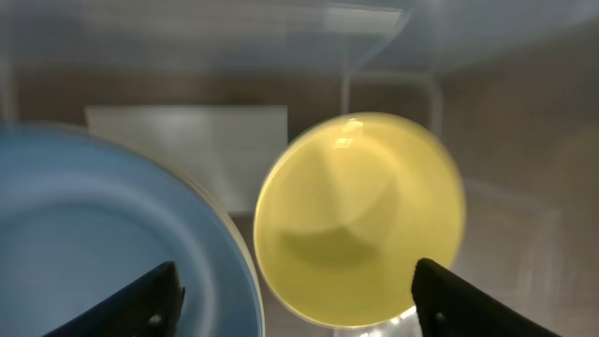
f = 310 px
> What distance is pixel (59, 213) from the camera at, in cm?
I'd estimate 16.9 cm.
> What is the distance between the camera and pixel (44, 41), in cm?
Its depth is about 17.8 cm.
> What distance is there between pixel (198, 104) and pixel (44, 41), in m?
Roughly 0.094 m in a straight line.
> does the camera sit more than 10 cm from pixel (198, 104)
yes
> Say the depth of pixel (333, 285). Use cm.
Depth: 19.5 cm.
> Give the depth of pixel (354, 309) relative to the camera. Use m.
Roughly 0.184 m from the viewpoint.
